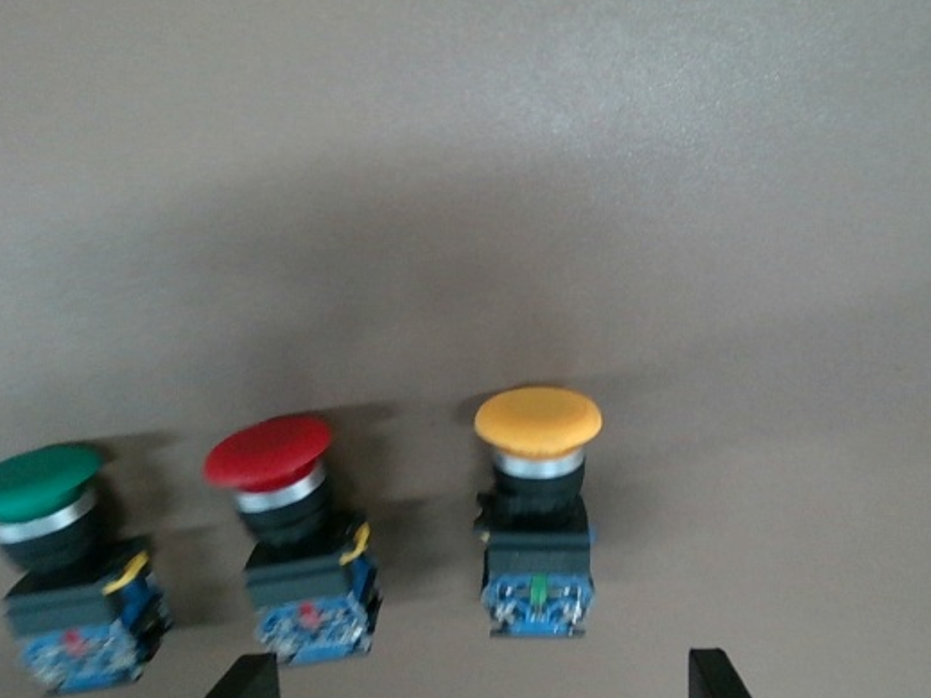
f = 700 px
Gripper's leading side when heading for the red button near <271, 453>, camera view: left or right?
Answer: left
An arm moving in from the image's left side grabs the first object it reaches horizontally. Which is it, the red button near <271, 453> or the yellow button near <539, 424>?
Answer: the red button
